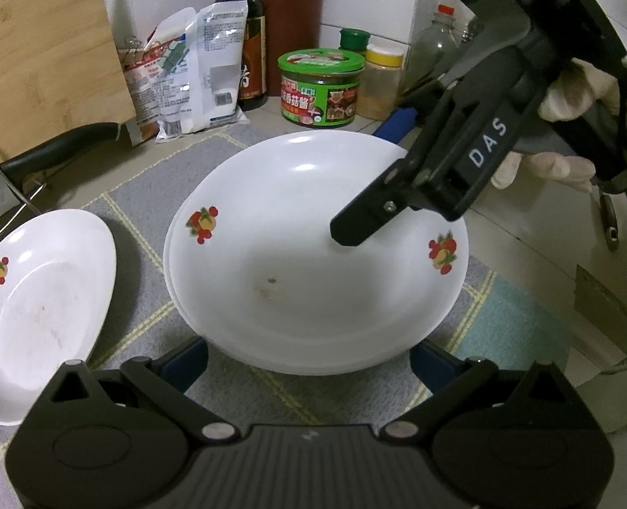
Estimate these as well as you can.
What distance separates the surface at (517, 283) from the surface at (529, 254)? Reply in plain English.
The distance is about 47 millimeters.

How far is the surface at (505, 32) away from the surface at (403, 52)? Reply in plain English.
About 281 millimeters, straight-line.

Give me the direct distance from the surface at (110, 224) to the surface at (147, 24). Reply in plain English.
Approximately 279 millimeters.

distance camera the surface at (403, 52)
Reply in plain English.
Around 334 millimeters.

